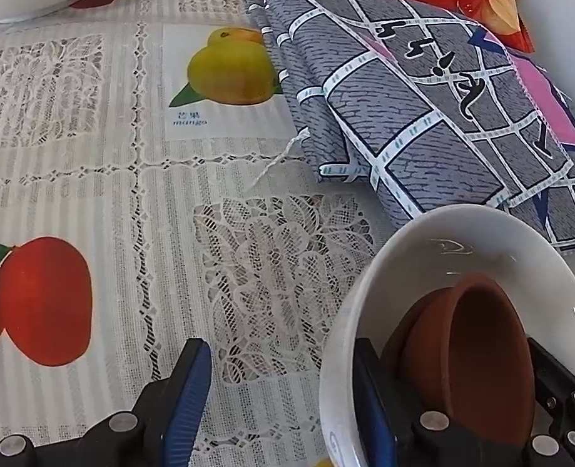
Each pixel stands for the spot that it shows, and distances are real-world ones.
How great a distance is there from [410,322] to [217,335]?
0.071m

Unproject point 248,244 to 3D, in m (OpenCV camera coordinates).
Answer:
(-0.017, 0.005, 0.162)

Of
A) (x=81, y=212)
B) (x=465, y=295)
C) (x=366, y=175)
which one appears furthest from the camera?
(x=366, y=175)

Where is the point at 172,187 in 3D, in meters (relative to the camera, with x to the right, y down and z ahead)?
(-0.051, -0.020, 0.164)

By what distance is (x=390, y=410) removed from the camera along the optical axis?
3.07 inches

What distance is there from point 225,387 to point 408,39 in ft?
0.702

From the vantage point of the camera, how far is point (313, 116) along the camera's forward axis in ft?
0.567

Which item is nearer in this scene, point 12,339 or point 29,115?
point 12,339

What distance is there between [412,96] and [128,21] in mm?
188

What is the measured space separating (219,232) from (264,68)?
0.109 meters

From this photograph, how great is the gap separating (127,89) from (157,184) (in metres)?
0.066

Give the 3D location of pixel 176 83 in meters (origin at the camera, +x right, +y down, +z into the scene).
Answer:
(-0.060, -0.083, 0.193)

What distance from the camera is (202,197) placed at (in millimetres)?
166

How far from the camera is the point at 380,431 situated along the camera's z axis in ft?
0.246

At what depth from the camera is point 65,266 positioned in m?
0.136

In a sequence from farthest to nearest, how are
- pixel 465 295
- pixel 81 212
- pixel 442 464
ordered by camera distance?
pixel 81 212 → pixel 465 295 → pixel 442 464

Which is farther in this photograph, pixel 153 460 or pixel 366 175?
pixel 366 175

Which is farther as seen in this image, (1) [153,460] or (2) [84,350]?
(2) [84,350]

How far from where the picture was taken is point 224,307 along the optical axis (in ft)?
0.477

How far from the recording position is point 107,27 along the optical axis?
19.9 cm

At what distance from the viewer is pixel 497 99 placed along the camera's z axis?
0.223 meters

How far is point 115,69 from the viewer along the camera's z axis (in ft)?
0.611
